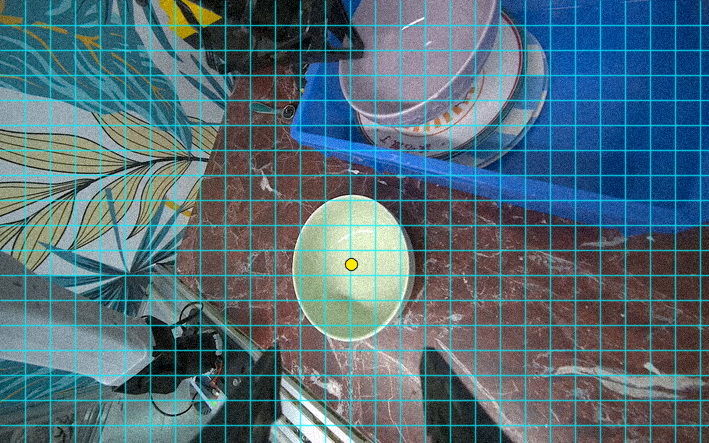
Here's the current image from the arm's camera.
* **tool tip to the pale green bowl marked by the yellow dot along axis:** 22.8 centimeters
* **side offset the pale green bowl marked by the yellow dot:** 0.8 centimeters right
